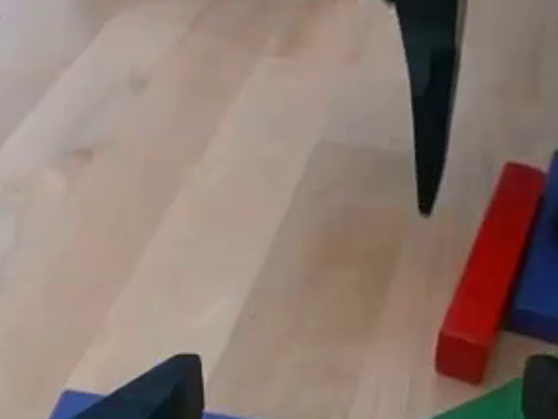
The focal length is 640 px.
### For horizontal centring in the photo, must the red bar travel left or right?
left

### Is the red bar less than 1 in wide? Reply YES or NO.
YES

